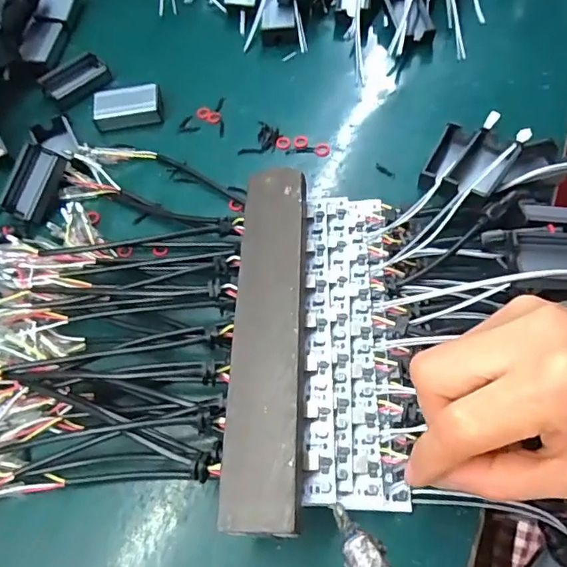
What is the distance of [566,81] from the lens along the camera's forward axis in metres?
0.40

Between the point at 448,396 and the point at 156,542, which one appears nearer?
the point at 448,396

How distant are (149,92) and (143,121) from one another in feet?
0.07

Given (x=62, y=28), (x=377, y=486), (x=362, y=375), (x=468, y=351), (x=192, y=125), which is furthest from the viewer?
(x=62, y=28)

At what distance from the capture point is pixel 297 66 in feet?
1.40

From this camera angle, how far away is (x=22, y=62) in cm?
42.9

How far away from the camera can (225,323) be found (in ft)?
0.97

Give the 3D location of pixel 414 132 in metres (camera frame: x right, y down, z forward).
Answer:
(0.096, -0.110, 0.387)

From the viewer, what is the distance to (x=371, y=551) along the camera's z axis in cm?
18.3

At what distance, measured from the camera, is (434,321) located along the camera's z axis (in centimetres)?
30.0

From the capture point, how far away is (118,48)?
0.44 metres

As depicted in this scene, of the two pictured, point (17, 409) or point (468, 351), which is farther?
point (17, 409)

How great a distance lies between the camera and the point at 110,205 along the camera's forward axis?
37.4 centimetres

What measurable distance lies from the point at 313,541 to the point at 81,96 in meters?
0.36

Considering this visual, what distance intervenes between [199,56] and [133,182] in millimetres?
132

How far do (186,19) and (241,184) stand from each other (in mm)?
189

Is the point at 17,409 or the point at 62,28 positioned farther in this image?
the point at 62,28

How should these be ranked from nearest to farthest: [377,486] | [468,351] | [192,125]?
[468,351]
[377,486]
[192,125]

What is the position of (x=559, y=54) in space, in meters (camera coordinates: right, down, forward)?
(0.214, -0.178, 0.413)

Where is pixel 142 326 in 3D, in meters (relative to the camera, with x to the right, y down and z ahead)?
(-0.083, 0.025, 0.314)

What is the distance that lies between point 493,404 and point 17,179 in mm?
334

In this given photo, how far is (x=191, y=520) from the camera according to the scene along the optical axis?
0.886 feet

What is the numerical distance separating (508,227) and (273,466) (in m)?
0.19
